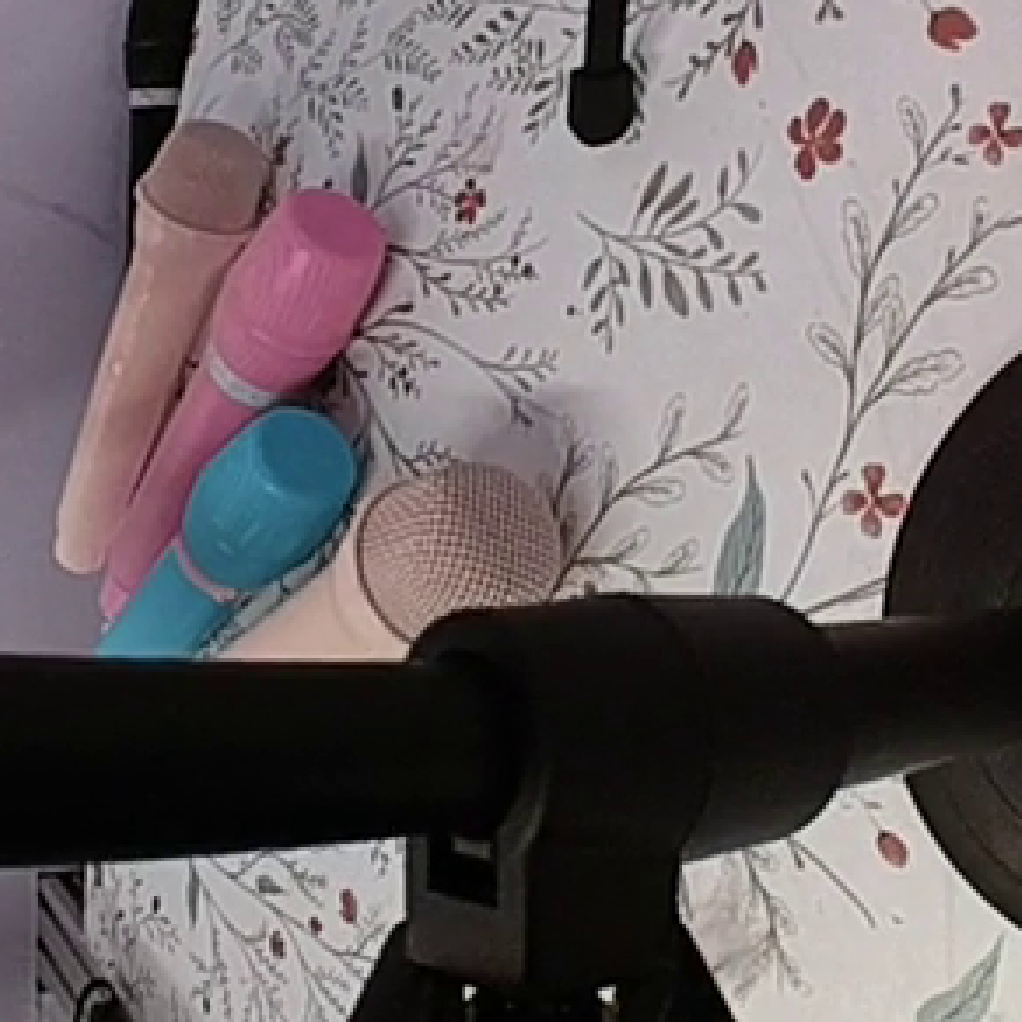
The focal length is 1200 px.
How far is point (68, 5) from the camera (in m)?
0.592
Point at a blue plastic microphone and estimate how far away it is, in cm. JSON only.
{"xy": [267, 502], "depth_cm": 34.9}
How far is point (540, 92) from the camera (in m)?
0.330
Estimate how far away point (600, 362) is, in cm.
29.7
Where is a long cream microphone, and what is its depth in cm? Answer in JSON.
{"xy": [197, 197], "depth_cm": 43.3}
